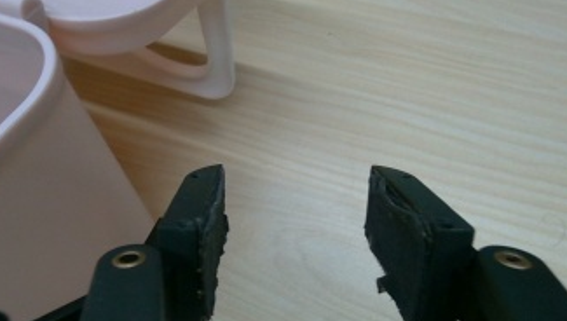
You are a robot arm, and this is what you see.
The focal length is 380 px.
<question>The surface at (x=173, y=147) is how far from the camera in cm? Reply in plain English.</question>
<answer>It's about 23.8 cm away.</answer>
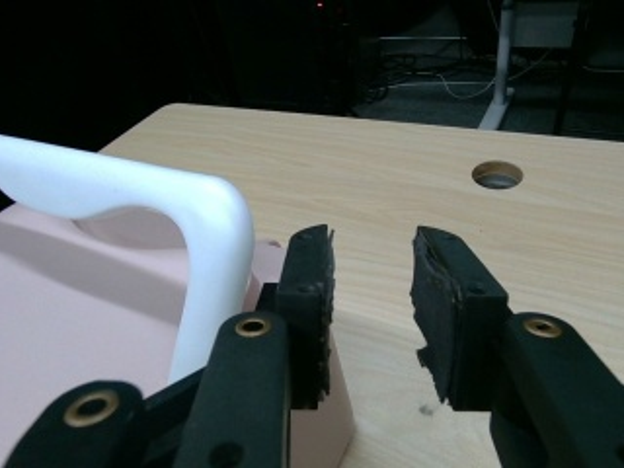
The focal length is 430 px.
<question>The surface at (x=443, y=143) is how far from the camera in cm? Reply in plain English.</question>
<answer>It's about 47.9 cm away.</answer>
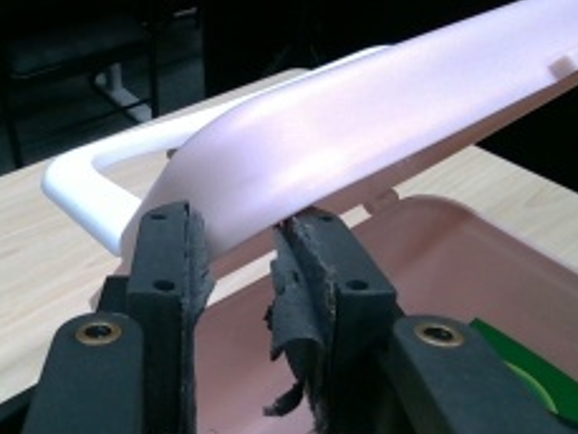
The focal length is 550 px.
<question>The surface at (x=377, y=218) is how far from the camera in cm? Reply in plain English.</question>
<answer>It's about 31.5 cm away.</answer>
